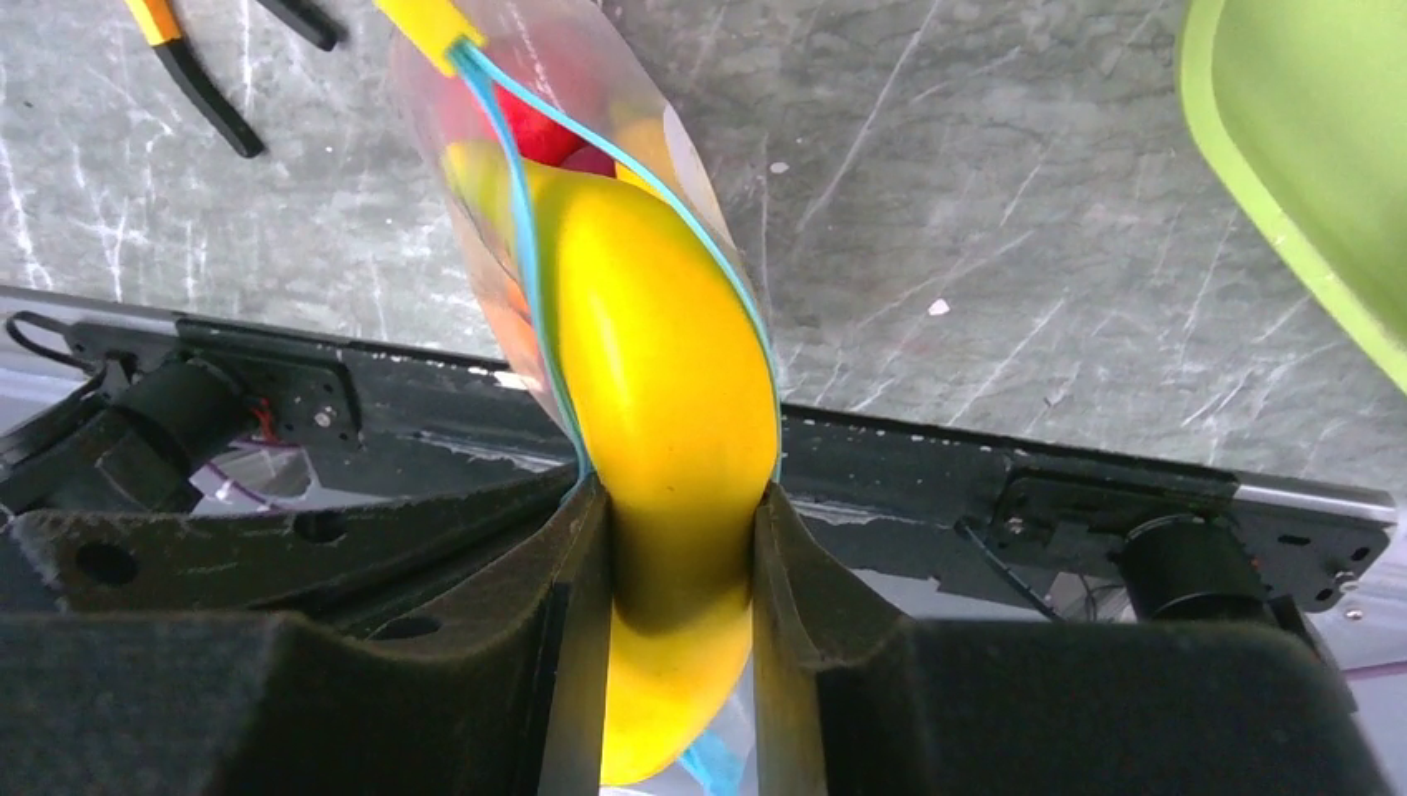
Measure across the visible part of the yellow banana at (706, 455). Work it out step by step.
Physical size ≈ 3.3 cm
Edge pixels: (597, 470), (779, 445)
Size in the image = √((779 − 597)² + (470 − 445)²) = 184 px
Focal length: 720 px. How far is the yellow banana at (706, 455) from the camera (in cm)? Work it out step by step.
Depth = focal length × physical size / size in the image = 720 × 3.3 / 184 = 12.9 cm
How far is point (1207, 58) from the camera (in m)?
0.21
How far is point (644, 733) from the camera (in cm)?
15.1
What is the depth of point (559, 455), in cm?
46.2
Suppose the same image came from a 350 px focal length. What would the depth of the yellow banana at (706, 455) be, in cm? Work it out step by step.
Depth = focal length × physical size / size in the image = 350 × 3.3 / 184 = 6.3 cm
